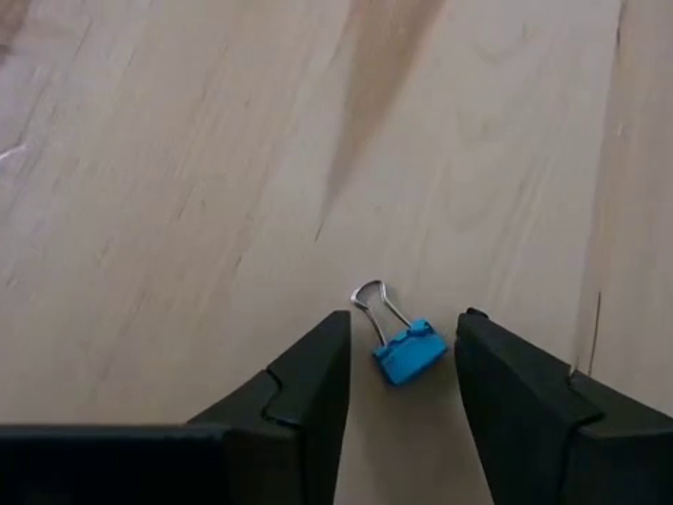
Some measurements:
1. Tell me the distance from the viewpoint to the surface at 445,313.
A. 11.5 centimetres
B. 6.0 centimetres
A
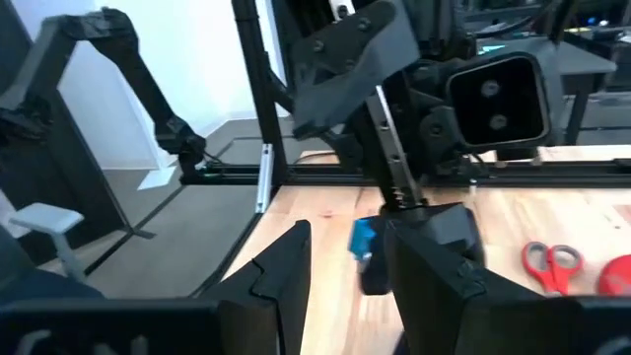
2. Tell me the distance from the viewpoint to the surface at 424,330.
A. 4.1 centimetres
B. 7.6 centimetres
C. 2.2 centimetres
B
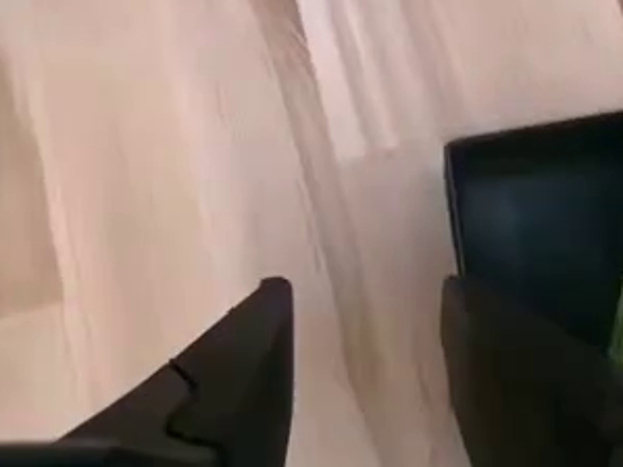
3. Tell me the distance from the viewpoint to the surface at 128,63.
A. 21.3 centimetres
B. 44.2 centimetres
A
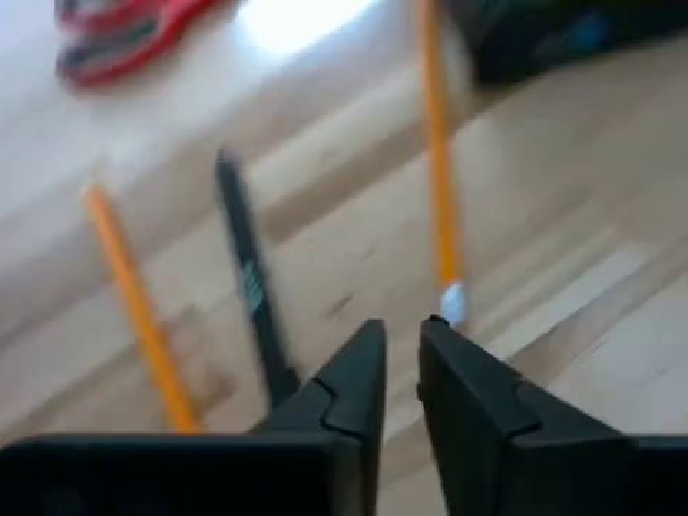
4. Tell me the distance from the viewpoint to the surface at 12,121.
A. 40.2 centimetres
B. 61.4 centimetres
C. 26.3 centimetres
C
